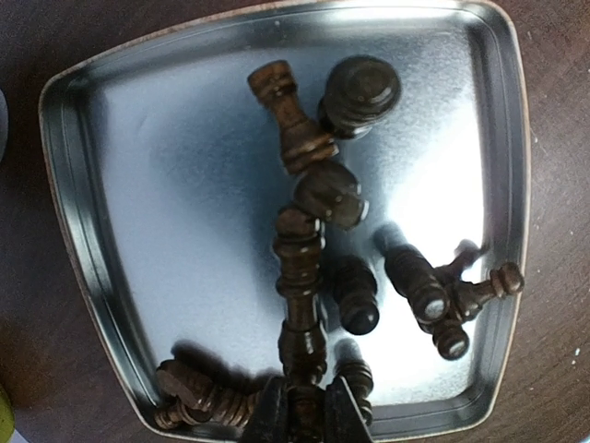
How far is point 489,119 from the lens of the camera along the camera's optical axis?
3.46 inches

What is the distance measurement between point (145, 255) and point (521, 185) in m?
0.141

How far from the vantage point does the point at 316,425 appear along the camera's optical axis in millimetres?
71

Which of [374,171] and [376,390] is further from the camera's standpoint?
[376,390]

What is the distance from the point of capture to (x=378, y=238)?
10.2cm

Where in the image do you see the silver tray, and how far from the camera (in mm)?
(184, 185), 102 mm

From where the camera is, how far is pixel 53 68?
0.307 ft

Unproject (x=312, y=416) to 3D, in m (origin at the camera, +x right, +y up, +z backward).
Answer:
(0.002, -0.049, -0.073)

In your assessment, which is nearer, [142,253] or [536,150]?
[536,150]

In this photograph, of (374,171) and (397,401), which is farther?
(397,401)

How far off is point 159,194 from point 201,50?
0.053 m

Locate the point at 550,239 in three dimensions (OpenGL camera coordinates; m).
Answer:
(0.100, -0.004, -0.098)

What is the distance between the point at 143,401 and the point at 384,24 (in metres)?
0.187

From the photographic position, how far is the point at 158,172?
102 millimetres

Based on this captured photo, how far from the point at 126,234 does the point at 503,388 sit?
0.610 feet

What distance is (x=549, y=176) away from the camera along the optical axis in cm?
9.2

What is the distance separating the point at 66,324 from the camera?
129mm

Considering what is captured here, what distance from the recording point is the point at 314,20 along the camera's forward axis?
0.272 ft
